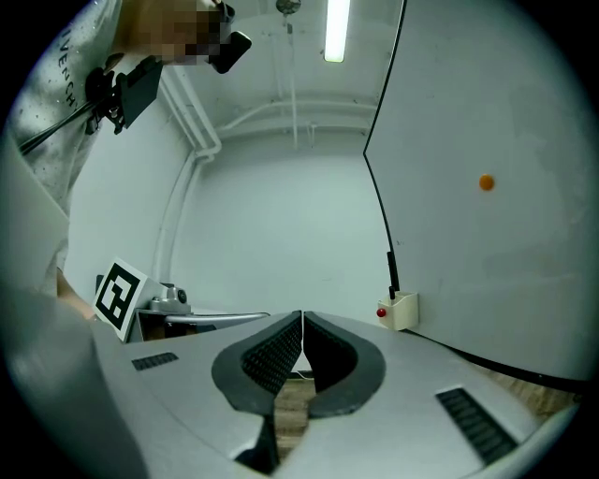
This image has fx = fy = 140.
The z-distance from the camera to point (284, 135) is 2.16 m.
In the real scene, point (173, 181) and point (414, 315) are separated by 2.78 m, point to point.
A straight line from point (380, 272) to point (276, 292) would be 1.23 m long.
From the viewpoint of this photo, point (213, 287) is 1.51 m away.
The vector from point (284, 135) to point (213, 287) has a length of 2.63 m.
